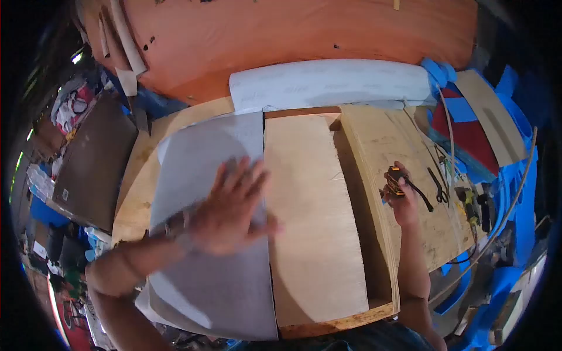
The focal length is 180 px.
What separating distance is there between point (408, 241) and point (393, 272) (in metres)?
0.17

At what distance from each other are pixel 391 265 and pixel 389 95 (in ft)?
3.34

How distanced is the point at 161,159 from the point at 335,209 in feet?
1.18

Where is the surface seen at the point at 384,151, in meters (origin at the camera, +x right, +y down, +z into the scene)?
(0.482, -0.110, 0.761)

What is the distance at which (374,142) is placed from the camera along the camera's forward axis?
80.9 cm

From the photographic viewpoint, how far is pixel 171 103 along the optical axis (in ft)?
3.36

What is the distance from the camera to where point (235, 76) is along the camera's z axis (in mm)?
819

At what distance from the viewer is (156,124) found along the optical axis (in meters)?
1.07

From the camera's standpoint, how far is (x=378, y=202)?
0.815ft

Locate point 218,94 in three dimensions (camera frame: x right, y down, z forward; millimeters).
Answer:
(-429, -524, 1031)

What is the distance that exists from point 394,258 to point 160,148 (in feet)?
1.67

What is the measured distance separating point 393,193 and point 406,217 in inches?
2.46

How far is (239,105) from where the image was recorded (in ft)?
2.93

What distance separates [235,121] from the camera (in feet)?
1.11

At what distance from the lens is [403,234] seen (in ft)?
1.08

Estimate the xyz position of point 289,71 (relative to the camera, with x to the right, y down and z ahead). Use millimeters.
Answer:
(29, -519, 803)

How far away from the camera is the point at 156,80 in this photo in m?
0.85
